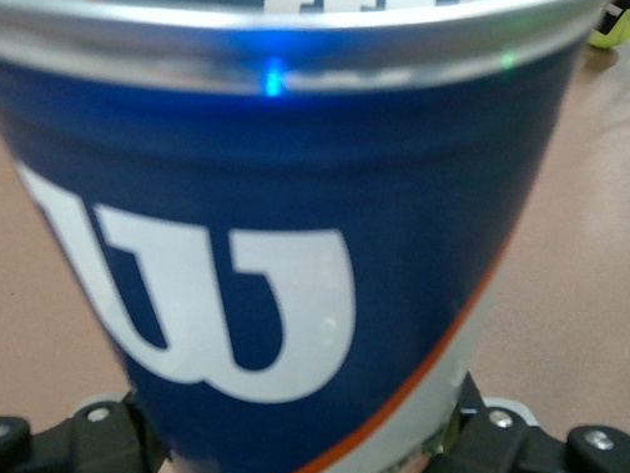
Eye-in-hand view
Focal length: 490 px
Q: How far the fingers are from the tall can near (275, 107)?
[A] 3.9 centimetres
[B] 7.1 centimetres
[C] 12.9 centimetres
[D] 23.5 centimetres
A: C
